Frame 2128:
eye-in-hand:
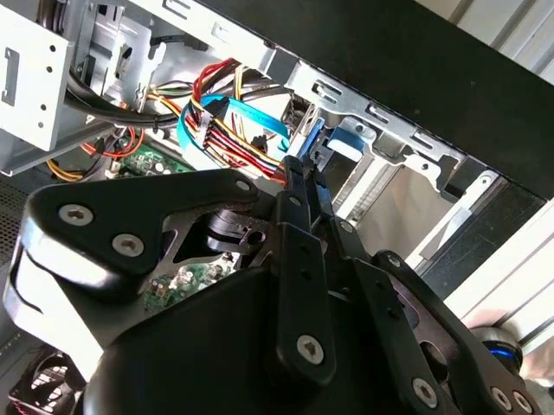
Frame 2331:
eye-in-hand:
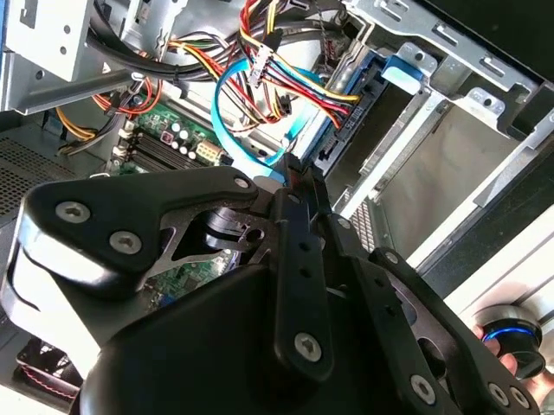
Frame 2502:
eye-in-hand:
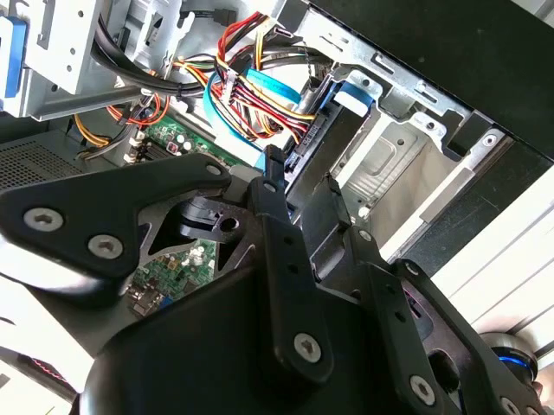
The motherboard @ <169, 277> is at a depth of forty-three centimetres.
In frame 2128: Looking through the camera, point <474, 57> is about twelve centimetres away.
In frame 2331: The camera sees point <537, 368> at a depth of thirty-five centimetres.
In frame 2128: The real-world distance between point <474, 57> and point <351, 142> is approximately six centimetres.
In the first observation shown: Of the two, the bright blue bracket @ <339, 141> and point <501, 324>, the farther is point <501, 324>.
